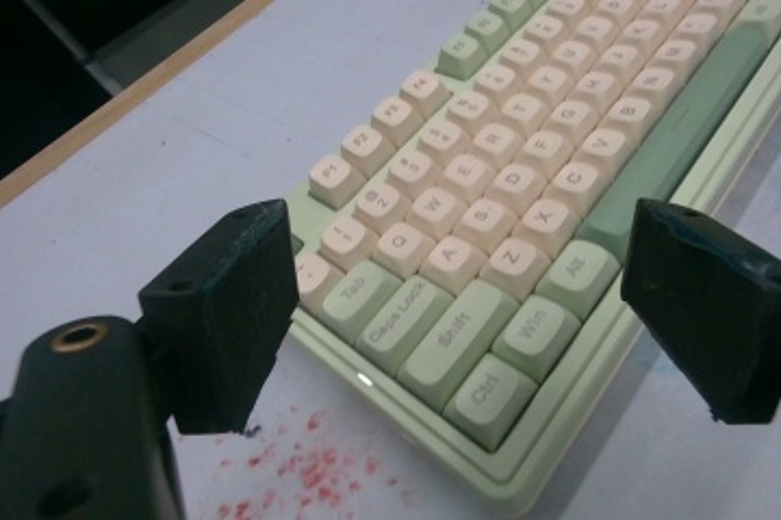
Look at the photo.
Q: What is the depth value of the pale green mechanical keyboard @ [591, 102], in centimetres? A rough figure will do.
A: 18 centimetres
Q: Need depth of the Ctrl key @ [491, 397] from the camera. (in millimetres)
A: 128 millimetres
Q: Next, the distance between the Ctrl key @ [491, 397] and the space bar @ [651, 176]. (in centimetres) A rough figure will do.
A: 9 centimetres
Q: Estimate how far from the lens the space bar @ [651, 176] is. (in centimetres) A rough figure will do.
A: 16 centimetres
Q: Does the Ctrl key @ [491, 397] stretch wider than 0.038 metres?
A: No
